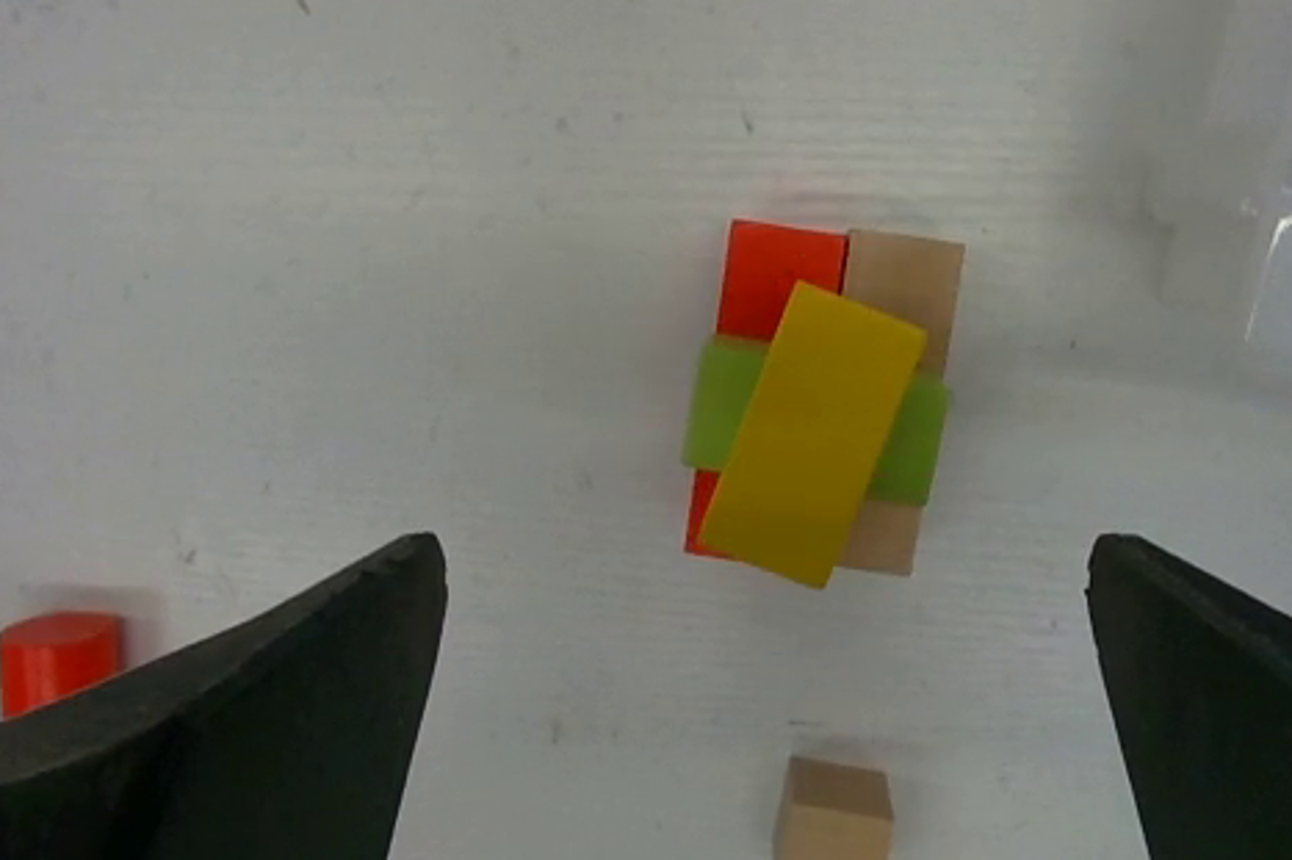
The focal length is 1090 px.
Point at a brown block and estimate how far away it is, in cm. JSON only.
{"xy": [831, 833], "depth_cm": 25.3}
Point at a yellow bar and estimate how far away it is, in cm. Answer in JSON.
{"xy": [831, 388], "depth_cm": 19.3}
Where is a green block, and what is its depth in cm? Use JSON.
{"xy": [734, 360], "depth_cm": 21.3}
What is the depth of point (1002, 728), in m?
0.274
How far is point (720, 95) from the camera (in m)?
0.253
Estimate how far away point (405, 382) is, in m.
0.263
